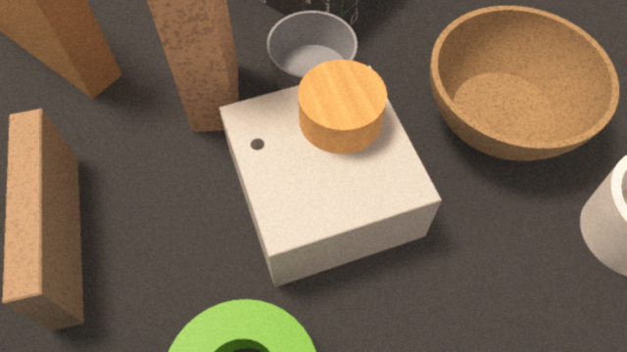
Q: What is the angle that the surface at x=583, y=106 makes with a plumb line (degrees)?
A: 28
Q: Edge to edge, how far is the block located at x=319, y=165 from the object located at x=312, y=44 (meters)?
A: 0.010
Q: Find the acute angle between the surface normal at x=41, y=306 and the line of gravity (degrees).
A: 90
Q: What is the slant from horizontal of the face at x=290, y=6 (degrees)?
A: 90
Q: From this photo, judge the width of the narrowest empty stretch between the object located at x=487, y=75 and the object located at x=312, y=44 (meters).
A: 0.042
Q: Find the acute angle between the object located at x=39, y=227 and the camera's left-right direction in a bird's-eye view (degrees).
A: 76
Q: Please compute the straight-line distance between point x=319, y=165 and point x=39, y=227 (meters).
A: 0.124
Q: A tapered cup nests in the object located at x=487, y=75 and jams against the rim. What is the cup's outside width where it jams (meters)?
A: 0.089
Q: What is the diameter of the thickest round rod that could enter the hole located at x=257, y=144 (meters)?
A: 0.007
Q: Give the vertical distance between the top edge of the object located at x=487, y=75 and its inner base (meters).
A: 0.035
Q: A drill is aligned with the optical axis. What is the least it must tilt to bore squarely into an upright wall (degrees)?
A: 60
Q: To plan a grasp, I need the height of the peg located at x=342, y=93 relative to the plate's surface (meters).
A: 0.020
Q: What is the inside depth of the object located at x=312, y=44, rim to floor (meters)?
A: 0.024
